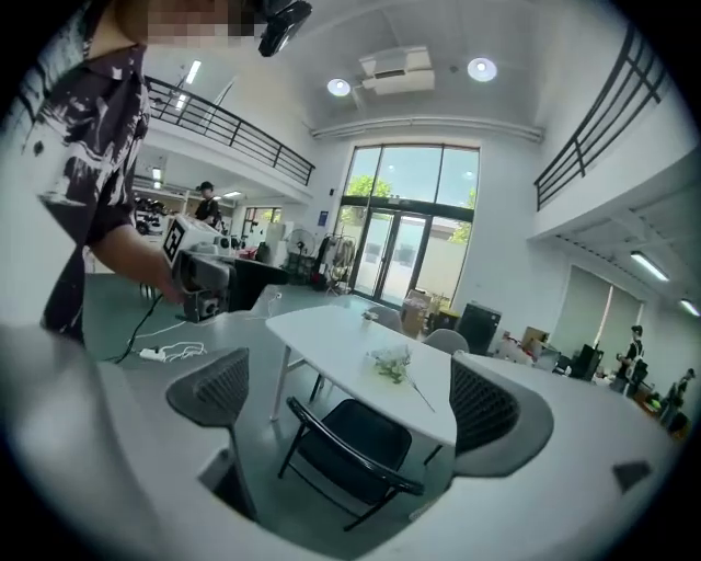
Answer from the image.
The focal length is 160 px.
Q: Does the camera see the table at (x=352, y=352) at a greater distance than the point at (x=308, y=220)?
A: No
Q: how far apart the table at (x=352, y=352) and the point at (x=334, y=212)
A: 4.65 m
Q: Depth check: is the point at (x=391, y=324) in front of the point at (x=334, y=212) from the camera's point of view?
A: Yes
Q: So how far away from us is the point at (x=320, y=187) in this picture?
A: 4.92 m
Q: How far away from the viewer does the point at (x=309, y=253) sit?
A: 4.78 m
